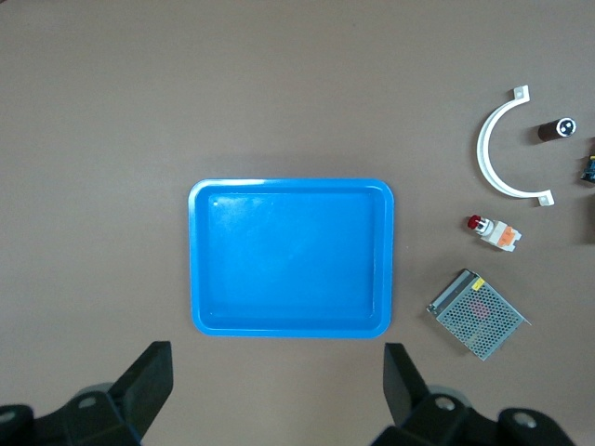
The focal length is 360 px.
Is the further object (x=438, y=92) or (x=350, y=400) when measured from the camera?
(x=350, y=400)

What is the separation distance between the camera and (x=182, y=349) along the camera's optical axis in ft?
2.104

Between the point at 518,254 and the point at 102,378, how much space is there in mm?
768

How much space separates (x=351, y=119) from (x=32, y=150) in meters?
0.552

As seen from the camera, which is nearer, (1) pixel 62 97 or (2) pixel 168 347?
(2) pixel 168 347

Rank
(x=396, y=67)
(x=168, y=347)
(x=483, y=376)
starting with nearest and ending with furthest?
(x=168, y=347), (x=396, y=67), (x=483, y=376)

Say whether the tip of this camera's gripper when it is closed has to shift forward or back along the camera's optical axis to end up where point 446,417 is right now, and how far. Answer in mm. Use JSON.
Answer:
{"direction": "back", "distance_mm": 67}

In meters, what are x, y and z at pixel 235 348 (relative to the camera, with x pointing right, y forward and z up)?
(-0.115, 0.639, -0.217)

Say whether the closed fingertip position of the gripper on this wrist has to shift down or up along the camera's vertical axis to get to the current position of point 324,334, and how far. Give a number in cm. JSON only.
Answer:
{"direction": "down", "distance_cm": 11.8}

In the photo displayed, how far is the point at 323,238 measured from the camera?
61.6 centimetres

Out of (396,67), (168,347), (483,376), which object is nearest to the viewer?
(168,347)

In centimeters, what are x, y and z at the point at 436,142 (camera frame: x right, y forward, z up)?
(22.7, 60.0, 14.1)

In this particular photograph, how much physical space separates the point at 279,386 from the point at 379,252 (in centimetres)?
29.9

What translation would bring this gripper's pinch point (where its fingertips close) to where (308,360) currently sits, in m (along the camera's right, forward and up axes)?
(0.024, 0.473, -0.175)

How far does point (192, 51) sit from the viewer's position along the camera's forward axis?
23.50 inches

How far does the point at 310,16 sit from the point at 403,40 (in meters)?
0.158

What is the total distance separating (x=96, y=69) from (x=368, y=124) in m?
0.469

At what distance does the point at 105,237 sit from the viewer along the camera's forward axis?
0.627 m

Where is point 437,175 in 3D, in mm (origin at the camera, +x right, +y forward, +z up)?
(230, 604, 87)

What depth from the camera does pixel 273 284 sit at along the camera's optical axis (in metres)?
0.626

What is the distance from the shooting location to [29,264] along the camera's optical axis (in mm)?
635

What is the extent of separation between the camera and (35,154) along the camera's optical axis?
618 millimetres

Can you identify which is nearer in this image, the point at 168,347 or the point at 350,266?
the point at 168,347

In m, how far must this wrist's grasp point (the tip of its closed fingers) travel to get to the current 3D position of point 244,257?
0.467

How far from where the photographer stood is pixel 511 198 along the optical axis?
1.982 feet

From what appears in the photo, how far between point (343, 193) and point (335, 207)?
0.090 feet

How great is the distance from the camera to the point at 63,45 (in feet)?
1.972
